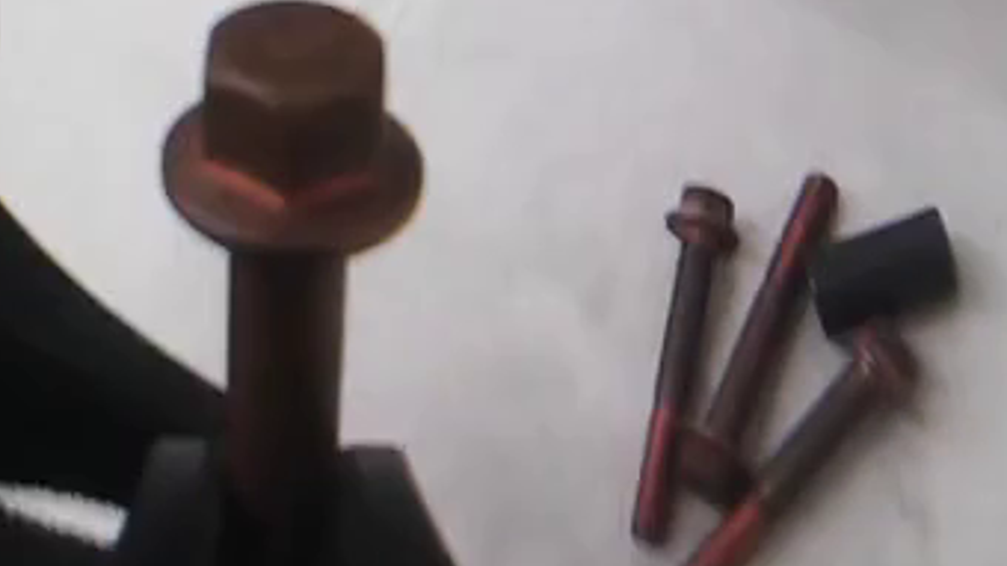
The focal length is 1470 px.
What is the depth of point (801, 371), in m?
0.342
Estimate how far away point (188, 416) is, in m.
0.226
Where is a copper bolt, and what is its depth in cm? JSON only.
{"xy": [715, 469], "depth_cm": 34.0}
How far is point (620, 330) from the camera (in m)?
0.368
